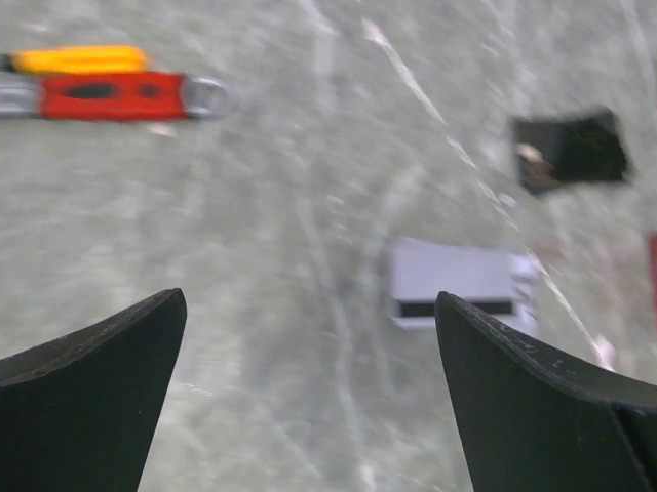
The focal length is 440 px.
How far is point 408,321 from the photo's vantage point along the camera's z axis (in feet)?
1.01

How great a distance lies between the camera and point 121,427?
0.345 ft

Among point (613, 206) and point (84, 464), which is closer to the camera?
point (84, 464)

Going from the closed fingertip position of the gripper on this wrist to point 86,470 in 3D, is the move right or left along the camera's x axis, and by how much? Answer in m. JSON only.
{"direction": "left", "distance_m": 0.043}

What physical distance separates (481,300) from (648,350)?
12.8 cm

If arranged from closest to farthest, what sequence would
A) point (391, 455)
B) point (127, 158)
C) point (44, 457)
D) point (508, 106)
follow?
point (44, 457) < point (391, 455) < point (127, 158) < point (508, 106)

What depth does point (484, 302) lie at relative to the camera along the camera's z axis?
31.3 cm

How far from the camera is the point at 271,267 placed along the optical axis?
31.1 cm

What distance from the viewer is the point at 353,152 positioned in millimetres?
329

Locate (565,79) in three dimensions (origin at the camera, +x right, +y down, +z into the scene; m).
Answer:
(0.187, -0.132, 0.349)

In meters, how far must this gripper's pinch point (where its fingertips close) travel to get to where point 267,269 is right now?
0.17

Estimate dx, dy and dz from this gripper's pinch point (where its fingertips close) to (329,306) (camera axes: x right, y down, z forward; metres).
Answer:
(0.007, 0.024, 0.160)

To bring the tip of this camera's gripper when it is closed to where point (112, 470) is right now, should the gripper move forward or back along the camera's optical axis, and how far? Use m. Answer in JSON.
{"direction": "back", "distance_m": 0.048}

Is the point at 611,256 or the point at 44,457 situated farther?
the point at 611,256

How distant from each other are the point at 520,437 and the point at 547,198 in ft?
0.94

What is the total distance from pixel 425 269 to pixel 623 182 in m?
0.17

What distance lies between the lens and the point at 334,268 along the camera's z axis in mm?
314

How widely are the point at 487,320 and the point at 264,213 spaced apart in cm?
22.4

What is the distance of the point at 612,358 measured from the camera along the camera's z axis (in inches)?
12.40

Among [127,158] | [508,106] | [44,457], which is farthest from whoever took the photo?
[508,106]

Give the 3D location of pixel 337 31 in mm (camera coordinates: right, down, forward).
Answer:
(7, -167, 344)

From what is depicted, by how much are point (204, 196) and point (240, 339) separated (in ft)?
0.34

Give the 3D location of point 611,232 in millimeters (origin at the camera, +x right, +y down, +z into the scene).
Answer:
(212, -10, 330)

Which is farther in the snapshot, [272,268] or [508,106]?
[508,106]

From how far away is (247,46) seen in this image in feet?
1.11

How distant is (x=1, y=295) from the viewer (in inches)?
11.69

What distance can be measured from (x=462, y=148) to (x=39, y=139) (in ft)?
1.02
